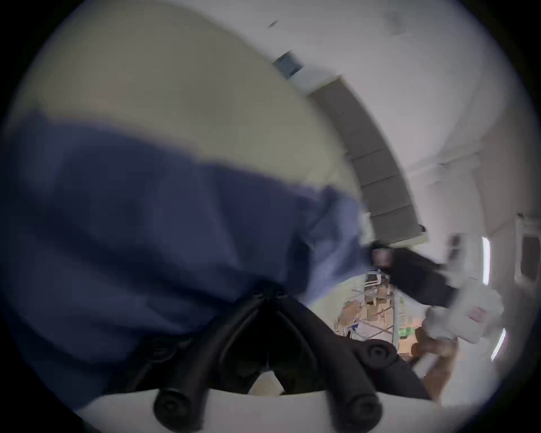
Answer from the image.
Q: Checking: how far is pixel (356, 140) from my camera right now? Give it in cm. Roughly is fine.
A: It's about 74 cm away.
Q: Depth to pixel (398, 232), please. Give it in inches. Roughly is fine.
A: 25 in, roughly.
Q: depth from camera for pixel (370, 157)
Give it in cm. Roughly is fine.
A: About 70 cm from the camera.
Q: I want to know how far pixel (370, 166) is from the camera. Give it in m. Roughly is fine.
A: Estimated at 0.70 m.
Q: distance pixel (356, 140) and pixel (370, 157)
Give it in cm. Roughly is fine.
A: ~13 cm
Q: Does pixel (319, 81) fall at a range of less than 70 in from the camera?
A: yes
